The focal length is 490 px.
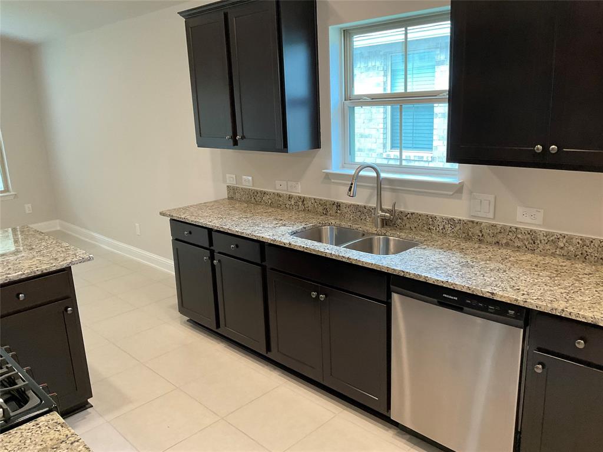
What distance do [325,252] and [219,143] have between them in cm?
141

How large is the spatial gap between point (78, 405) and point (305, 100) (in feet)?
7.24

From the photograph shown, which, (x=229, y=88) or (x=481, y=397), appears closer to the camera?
(x=481, y=397)

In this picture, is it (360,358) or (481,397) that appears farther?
(360,358)

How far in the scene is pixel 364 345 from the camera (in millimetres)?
2420

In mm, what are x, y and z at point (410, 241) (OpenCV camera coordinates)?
(585, 80, 2607)

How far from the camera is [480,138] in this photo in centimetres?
208

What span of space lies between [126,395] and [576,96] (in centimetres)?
271

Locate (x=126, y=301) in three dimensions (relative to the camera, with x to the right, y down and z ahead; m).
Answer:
(-1.52, 0.65, 4.24)

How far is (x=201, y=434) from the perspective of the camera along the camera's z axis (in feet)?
8.13

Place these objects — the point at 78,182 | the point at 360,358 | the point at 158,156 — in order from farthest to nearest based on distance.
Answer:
the point at 78,182 > the point at 158,156 > the point at 360,358

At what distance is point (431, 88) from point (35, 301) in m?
2.33

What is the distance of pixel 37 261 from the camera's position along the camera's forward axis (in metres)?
2.43

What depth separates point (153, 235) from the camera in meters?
4.94

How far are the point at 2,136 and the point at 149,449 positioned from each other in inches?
206

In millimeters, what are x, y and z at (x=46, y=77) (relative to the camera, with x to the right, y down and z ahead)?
(-3138, -1821, 5980)

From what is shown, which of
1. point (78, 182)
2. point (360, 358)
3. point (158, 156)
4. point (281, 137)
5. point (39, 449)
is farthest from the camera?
point (78, 182)

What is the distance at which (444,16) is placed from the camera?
2.53m

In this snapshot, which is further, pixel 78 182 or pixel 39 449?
pixel 78 182

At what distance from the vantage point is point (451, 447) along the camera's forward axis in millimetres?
2182

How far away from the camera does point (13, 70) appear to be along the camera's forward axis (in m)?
5.99

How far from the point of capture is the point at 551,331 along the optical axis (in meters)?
1.77

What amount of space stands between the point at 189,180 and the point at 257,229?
1651mm
